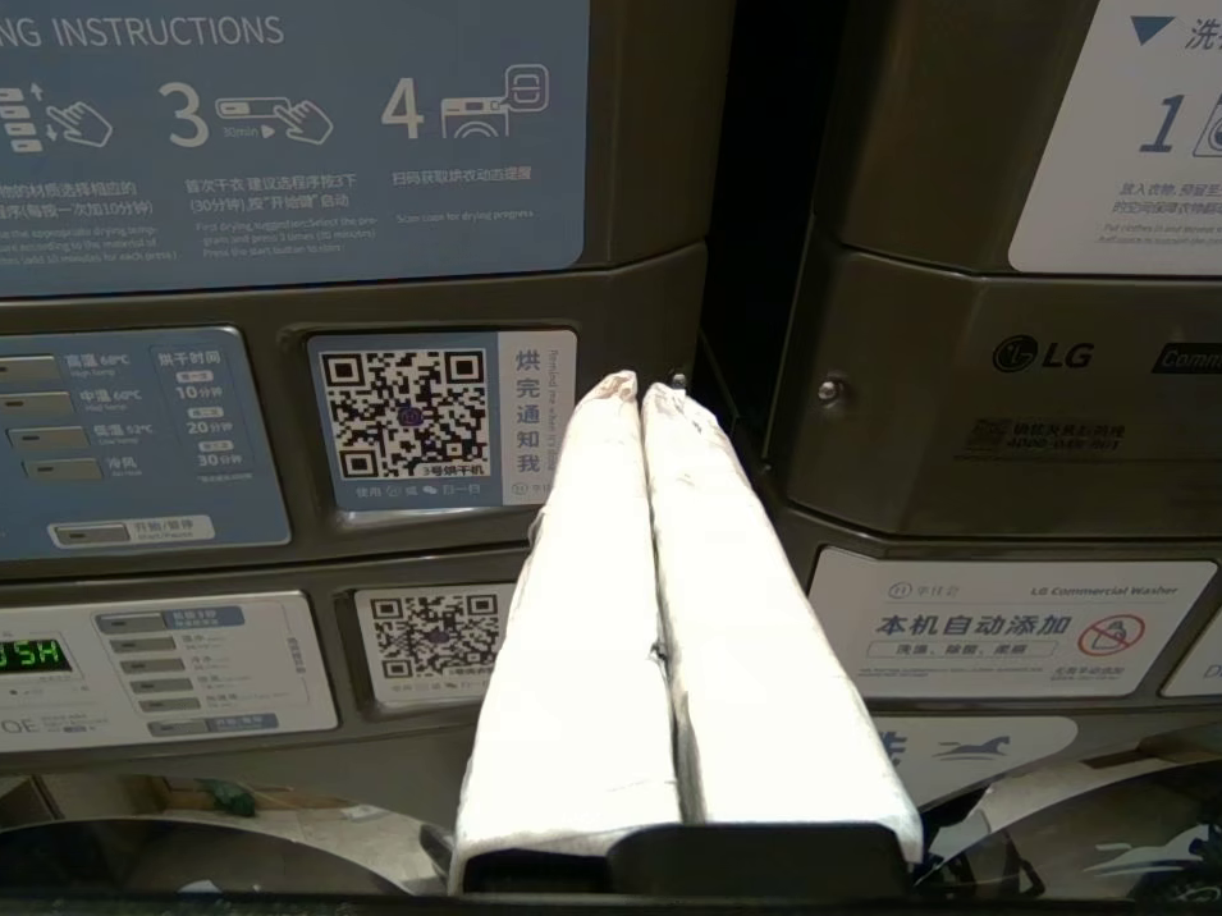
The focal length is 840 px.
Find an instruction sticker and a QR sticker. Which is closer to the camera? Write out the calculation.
Instruction sticker: pixel (951, 630), depth: about 42.7 cm
QR sticker: pixel (404, 395), depth: about 32.3 cm
Comparison: 32.3 < 42.7
Closer: QR sticker
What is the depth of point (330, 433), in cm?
33.0
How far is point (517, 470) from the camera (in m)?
0.353
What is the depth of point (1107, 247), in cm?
29.6
